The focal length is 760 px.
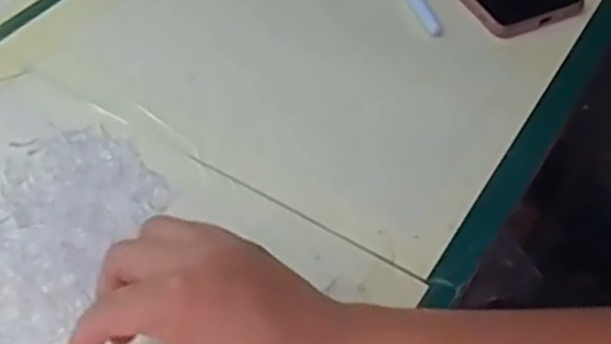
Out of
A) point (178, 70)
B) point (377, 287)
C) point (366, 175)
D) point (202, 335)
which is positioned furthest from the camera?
point (178, 70)

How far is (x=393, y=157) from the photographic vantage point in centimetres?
44.3

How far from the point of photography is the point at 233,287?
30.2 centimetres

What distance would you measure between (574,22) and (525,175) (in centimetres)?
15.5

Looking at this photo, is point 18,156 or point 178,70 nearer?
point 18,156

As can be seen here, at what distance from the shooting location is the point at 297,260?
1.308ft

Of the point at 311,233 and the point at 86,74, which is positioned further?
the point at 86,74

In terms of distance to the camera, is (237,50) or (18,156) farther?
(237,50)

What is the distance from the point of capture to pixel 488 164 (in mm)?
433

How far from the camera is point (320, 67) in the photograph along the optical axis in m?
0.498

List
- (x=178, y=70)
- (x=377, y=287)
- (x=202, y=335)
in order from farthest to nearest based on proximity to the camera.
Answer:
1. (x=178, y=70)
2. (x=377, y=287)
3. (x=202, y=335)

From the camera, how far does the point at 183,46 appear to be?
50.2cm

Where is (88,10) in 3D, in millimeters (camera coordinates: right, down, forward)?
(-146, -110, 524)

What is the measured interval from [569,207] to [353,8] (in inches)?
27.61

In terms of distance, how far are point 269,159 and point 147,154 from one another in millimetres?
69

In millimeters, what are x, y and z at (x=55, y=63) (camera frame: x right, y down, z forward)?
(-157, -69, 492)

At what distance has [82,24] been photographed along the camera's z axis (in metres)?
0.515

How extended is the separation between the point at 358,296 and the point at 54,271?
0.152m

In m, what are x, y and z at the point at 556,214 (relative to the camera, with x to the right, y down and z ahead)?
(0.380, 0.064, 1.125)

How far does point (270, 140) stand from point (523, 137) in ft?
0.496

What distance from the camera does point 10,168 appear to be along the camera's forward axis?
1.434 ft

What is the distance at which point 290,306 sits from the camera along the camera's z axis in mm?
313

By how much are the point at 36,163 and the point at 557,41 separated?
339 millimetres
